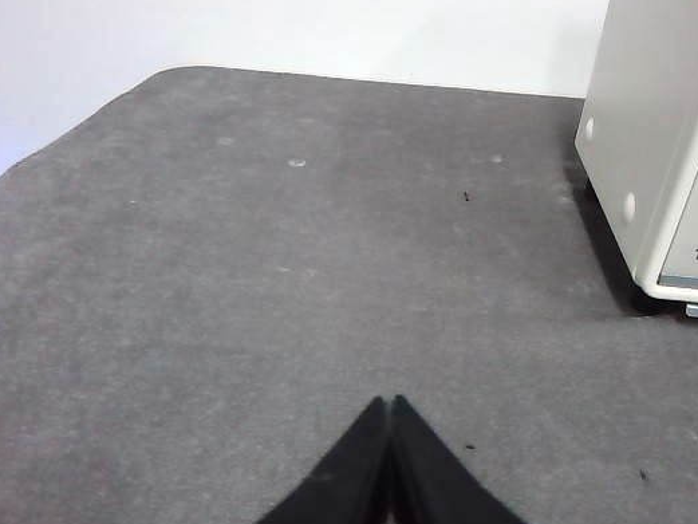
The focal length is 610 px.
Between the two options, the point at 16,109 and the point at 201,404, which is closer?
the point at 201,404

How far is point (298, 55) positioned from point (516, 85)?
9.95 inches

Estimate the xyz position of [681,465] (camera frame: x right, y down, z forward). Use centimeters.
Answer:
(14.4, 8.9, 25.6)

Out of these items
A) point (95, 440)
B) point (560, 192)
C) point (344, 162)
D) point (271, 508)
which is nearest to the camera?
point (271, 508)

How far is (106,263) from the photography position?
1.239 ft

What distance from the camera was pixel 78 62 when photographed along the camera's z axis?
741 millimetres

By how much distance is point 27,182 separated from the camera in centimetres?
46.5

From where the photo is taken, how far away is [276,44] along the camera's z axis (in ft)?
2.303

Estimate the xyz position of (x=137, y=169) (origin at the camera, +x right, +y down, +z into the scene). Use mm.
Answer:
(-164, -72, 489)

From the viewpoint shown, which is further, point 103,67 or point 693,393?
point 103,67

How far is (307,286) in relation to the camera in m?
0.364

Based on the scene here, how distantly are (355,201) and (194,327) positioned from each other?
0.174m

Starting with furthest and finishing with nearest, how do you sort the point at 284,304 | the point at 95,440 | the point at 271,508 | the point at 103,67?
the point at 103,67, the point at 284,304, the point at 95,440, the point at 271,508

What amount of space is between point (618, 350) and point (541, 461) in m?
0.096

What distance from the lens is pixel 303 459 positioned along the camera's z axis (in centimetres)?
25.8

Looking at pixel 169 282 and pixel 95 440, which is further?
pixel 169 282

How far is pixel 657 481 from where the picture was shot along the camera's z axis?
24.9 cm

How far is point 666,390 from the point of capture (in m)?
0.294

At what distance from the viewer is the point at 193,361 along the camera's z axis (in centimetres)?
30.7

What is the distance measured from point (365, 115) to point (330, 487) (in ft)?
1.829

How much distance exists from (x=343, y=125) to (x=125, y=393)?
0.371 meters

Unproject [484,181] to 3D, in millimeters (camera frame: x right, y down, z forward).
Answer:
(111, -66, 494)

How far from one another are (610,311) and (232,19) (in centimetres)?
53.8
